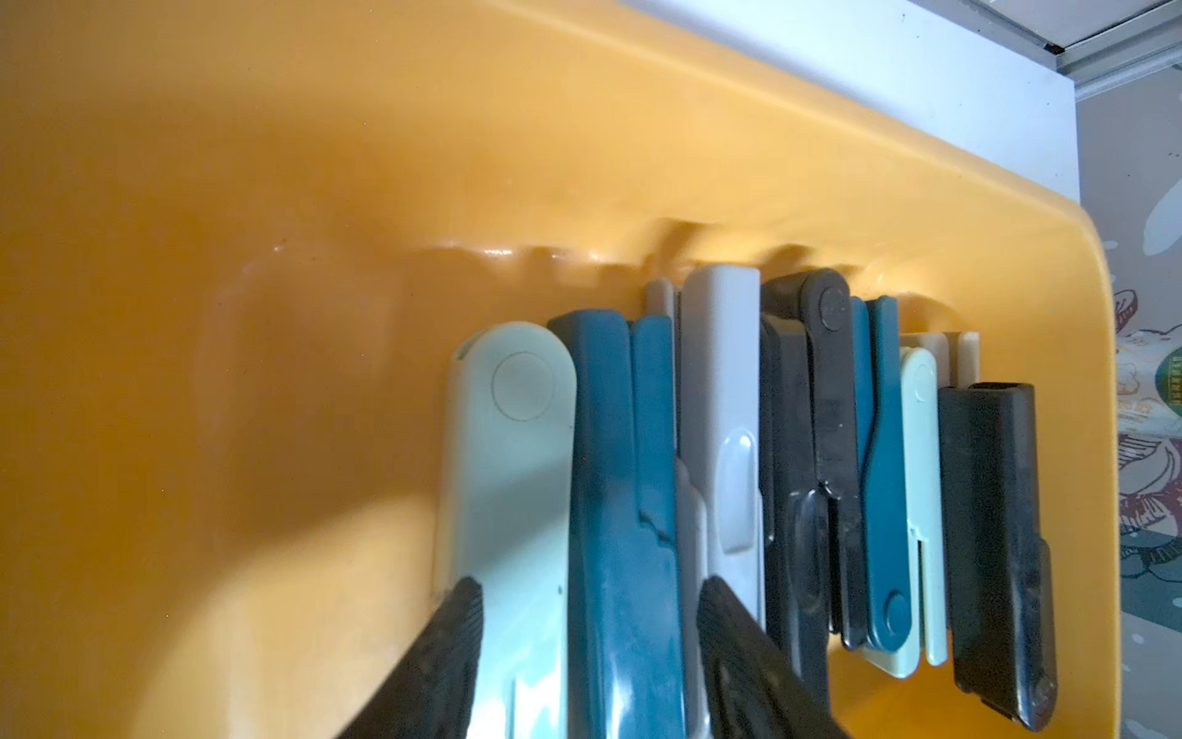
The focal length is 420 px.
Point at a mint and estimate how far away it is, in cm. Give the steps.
Position in the image: (512, 448)
Edges: (438, 529), (568, 532)
Size in pixels = √((568 - 438)² + (532 - 529)²) = 130 px
Physical size ≈ 3.3 cm
Depth = focal length × physical size / size in pixels = 420 × 3.3 / 130 = 10.7 cm
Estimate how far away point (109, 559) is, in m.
0.090
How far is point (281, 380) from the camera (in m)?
0.104
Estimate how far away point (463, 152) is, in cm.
9.2
